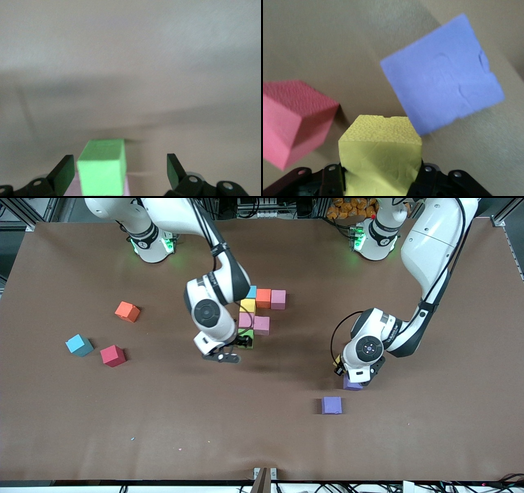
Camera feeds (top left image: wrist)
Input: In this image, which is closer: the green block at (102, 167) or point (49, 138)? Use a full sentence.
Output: Comparing how far the green block at (102, 167) and point (49, 138) are from the camera, the nearer is the green block at (102, 167).
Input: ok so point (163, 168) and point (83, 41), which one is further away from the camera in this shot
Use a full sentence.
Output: Ranking point (163, 168) and point (83, 41) by depth, the farther comes out as point (163, 168).
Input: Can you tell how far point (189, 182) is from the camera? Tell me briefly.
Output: Point (189, 182) sits 0.101 meters from the camera.
